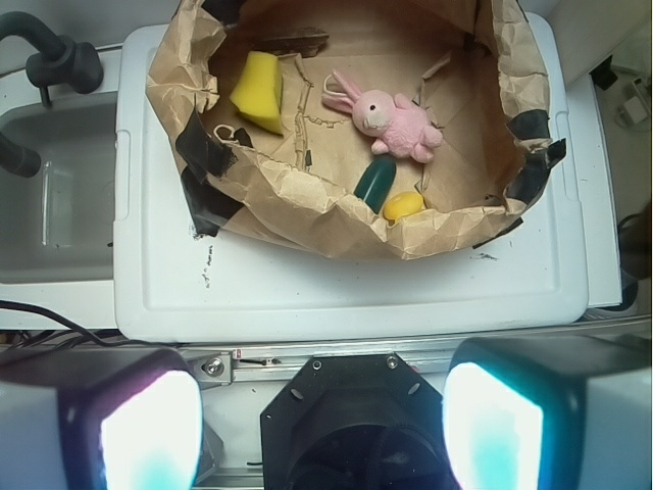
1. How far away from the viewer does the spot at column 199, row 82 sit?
21.9 cm.
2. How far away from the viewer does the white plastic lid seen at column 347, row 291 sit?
31.0 cm.
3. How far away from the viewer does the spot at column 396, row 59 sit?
30.8 cm.
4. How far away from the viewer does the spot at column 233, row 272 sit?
31.3 cm.
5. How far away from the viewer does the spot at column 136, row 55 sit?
33.4 cm.
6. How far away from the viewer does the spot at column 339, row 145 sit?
30.8 cm.
